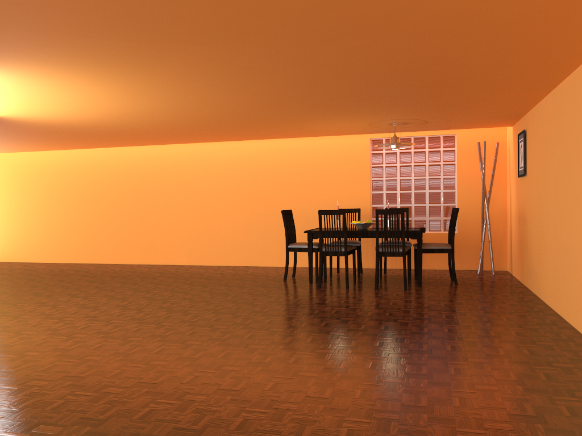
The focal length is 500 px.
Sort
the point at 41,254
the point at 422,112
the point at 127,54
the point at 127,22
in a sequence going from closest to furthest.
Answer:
the point at 127,22 < the point at 127,54 < the point at 422,112 < the point at 41,254

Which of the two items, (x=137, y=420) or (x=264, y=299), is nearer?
(x=137, y=420)

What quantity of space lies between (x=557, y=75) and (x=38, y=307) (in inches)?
177

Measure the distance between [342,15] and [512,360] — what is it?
6.51 ft

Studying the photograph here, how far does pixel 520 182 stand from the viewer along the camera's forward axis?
5322 mm

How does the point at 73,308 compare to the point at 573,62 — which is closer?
the point at 573,62

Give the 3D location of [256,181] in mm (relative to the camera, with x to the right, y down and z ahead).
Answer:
(-481, -513, 7047)

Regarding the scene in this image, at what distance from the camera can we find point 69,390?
93.4 inches

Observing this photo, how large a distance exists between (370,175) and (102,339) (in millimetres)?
4266

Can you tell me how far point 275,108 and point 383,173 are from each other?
8.41ft

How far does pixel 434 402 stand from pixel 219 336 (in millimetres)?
1573

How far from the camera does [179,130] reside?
5691mm

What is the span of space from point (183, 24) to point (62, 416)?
181 cm

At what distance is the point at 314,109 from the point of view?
15.0ft

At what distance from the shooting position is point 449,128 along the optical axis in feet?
19.0

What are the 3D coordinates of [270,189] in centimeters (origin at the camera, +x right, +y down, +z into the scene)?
(-28, -40, 700)

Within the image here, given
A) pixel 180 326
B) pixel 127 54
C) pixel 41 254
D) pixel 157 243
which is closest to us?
pixel 127 54

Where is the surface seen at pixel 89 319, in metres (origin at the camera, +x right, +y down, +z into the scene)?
(-1.55, 0.78, 3.88)

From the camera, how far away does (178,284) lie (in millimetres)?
5575

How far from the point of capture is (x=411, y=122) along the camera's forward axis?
535 cm

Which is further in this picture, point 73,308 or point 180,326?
point 73,308

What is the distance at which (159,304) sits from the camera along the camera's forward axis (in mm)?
4449

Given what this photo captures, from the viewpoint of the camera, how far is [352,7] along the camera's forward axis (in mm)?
2201
